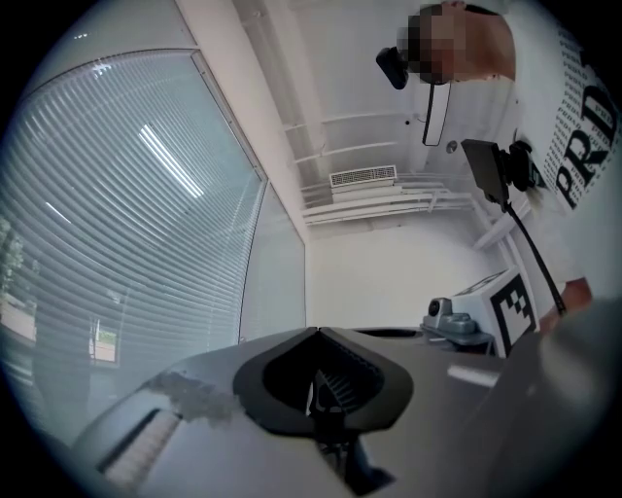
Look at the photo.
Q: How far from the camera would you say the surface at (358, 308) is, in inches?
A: Around 72 in
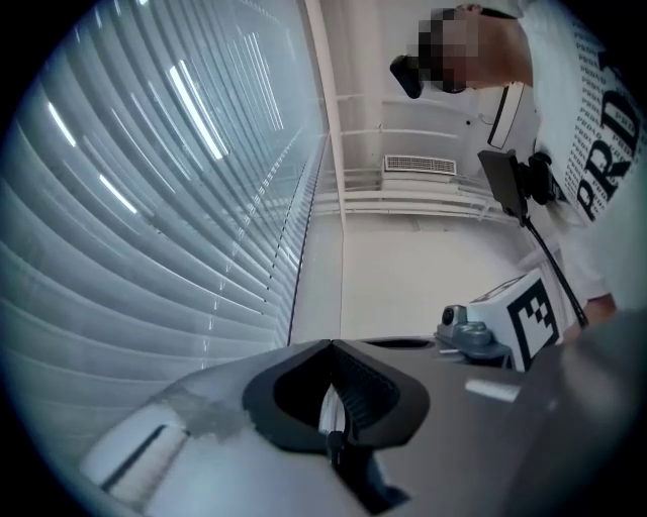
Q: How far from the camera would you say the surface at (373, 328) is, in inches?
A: Around 58 in
